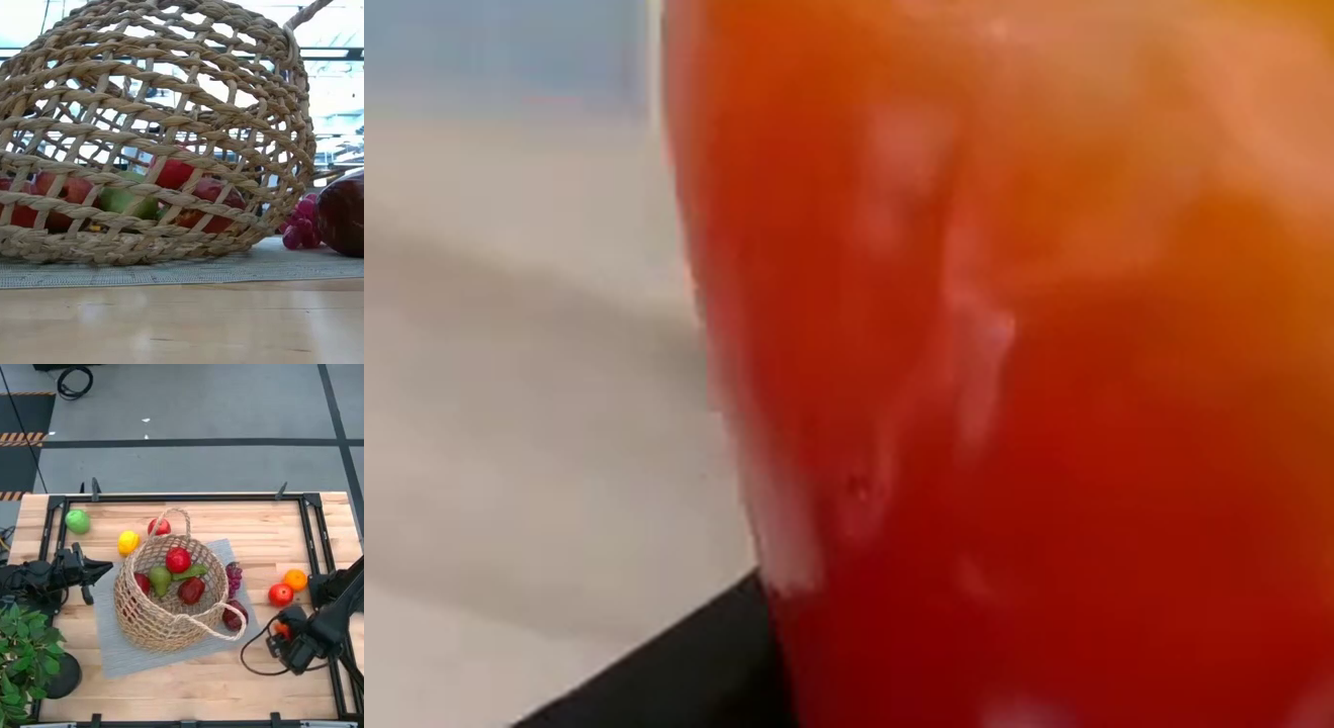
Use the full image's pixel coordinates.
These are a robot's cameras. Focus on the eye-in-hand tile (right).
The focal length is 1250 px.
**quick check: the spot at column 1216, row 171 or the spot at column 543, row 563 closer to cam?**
spot at column 1216, row 171

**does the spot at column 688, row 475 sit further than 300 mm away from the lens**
Nope.

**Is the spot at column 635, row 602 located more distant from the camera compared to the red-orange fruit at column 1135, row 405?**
Yep.

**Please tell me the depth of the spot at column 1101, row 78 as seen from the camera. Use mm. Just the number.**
67

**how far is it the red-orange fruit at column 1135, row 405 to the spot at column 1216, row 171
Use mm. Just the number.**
13

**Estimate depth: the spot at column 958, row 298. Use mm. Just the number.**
69

